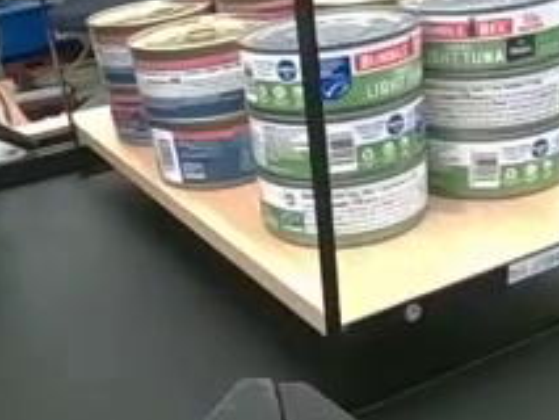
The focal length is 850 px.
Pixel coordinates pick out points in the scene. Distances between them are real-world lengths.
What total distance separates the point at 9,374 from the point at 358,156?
0.20 metres

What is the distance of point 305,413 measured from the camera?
0.09 m

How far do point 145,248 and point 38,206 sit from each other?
13.6cm

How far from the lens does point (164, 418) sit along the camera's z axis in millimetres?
370

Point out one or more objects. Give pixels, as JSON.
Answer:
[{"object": "green-labelled tins", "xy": [339, 124]}]

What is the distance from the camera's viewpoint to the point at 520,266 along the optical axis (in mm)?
380

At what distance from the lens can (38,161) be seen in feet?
2.25

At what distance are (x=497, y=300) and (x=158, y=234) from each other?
0.23m

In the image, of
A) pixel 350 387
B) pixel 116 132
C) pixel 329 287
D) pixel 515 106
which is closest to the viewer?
pixel 329 287

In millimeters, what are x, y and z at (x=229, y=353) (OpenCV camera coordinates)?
(-26, 71, 416)

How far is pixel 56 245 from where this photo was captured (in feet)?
1.83

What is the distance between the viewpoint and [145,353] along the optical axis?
42.3 centimetres

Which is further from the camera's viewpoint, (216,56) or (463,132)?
(216,56)

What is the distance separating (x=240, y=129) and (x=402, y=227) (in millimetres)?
124

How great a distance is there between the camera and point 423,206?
41.9cm

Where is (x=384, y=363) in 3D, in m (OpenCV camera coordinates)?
(0.046, 0.069, 0.384)

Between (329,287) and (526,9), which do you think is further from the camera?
(526,9)

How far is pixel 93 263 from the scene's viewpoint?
20.72 inches
